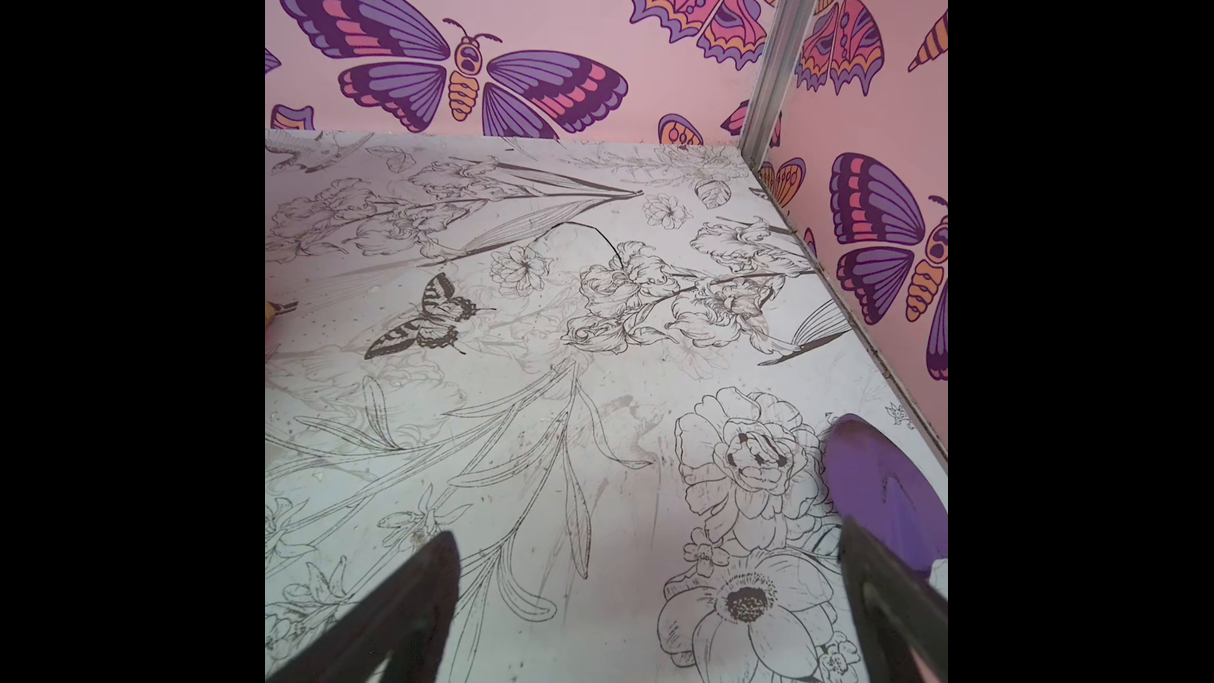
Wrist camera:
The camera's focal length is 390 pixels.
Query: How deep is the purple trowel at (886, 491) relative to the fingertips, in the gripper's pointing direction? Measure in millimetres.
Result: 104mm
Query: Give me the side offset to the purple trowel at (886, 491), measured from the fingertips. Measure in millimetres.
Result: 146mm to the right
